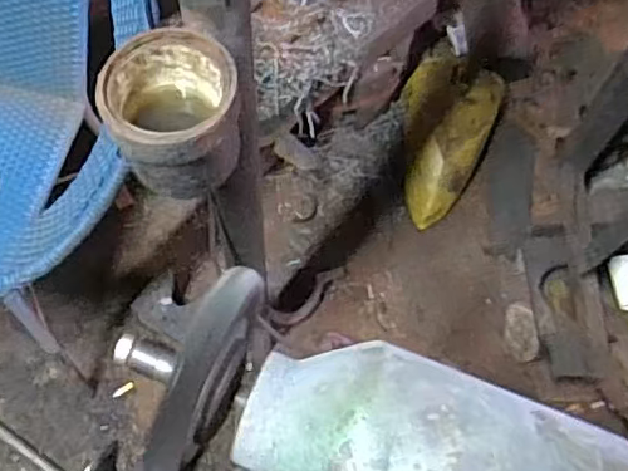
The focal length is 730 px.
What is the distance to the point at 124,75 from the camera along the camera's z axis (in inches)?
23.48

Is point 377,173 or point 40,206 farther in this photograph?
point 377,173

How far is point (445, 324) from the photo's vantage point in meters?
1.641

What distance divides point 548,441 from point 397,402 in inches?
3.13

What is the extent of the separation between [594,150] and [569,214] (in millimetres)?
135

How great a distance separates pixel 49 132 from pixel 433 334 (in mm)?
864

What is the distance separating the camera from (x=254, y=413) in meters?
0.427

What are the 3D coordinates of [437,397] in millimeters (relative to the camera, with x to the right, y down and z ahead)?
(64, 85, 410)

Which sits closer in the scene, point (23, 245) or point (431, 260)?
point (23, 245)

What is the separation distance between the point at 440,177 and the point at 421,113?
0.177 meters

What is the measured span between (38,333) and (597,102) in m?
1.099

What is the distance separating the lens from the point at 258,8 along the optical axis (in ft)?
5.079

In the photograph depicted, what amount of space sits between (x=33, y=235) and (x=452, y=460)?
809mm

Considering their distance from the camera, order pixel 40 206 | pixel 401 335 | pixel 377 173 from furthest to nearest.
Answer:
pixel 377 173 > pixel 401 335 > pixel 40 206

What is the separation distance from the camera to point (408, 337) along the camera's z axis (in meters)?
1.532

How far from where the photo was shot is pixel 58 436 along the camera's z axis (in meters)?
1.432

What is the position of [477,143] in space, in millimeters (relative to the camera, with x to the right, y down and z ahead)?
(368, -213, 1708)

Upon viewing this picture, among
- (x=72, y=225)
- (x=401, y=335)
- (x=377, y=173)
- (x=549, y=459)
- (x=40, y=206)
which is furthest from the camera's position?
(x=377, y=173)

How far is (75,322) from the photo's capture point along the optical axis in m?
1.507

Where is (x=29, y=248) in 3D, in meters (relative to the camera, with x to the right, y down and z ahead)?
(-0.410, 0.019, 1.017)

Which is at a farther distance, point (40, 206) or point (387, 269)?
point (387, 269)

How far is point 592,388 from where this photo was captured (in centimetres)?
144.8

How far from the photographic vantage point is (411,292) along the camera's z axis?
5.194 feet
